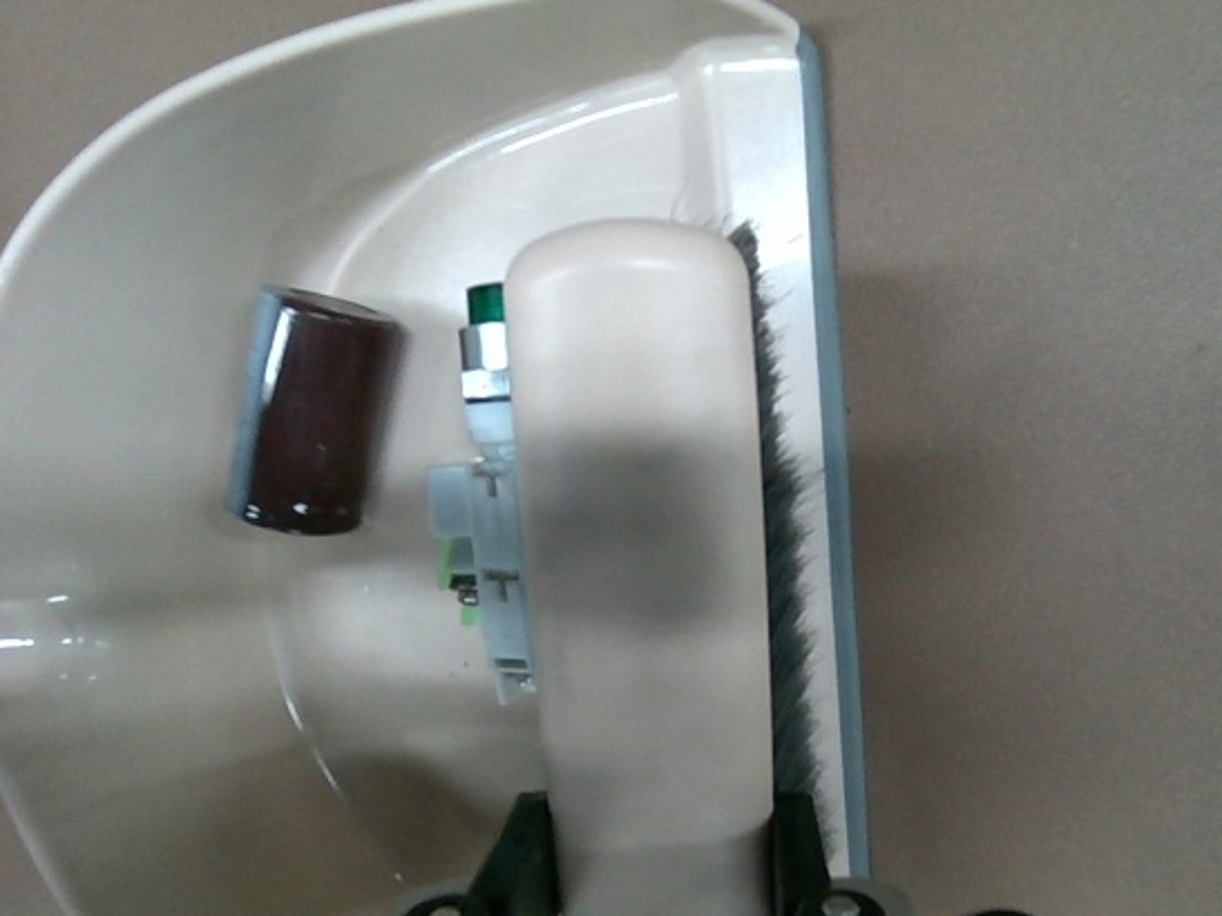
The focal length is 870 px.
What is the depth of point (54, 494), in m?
0.18
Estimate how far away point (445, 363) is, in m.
0.20
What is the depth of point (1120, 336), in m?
0.16
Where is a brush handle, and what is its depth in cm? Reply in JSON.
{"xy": [628, 311], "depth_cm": 12.8}
